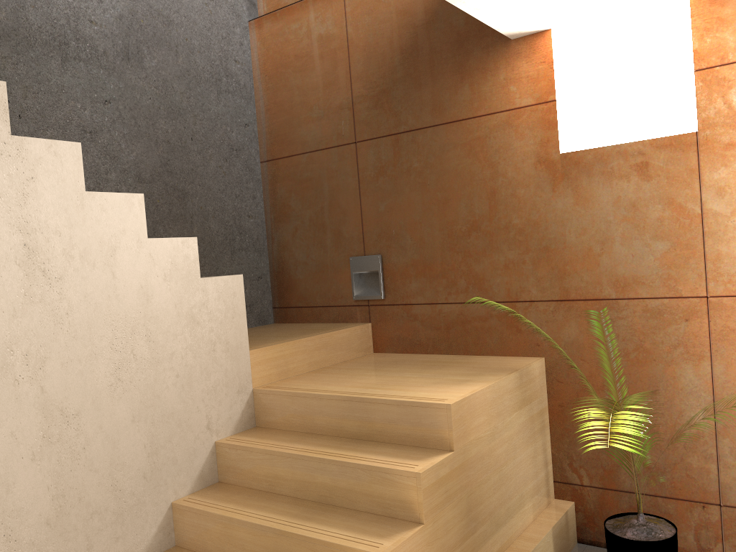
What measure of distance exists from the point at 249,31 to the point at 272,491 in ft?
9.82

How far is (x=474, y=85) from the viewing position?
10.9 ft

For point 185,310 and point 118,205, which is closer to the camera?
point 118,205

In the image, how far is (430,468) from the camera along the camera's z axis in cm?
225

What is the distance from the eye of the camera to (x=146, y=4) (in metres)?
3.57

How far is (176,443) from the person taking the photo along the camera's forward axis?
2637 mm

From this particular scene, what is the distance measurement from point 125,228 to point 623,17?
2436mm

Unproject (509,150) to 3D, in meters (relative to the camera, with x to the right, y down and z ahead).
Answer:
(0.72, -0.64, 3.23)

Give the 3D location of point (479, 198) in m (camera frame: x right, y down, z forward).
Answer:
(0.58, -0.41, 3.35)

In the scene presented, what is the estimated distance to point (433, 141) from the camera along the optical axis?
11.4 feet

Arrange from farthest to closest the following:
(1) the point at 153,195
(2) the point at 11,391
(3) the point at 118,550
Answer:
1. (1) the point at 153,195
2. (3) the point at 118,550
3. (2) the point at 11,391

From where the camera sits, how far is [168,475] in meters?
2.60

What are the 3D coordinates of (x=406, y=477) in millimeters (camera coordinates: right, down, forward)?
(134, 705, 2227)

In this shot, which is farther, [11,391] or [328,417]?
[328,417]

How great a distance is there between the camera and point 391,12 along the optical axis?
141 inches

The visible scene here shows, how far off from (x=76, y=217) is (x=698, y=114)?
2559 millimetres

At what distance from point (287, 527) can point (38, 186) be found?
1483 mm

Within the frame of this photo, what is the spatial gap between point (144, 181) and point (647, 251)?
2.60m

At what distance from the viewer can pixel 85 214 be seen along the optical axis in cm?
236

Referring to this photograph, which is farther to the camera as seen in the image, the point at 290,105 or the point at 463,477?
the point at 290,105

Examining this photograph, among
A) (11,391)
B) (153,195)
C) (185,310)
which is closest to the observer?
(11,391)

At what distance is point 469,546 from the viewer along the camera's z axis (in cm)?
246

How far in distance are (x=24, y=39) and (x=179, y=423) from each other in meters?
1.95
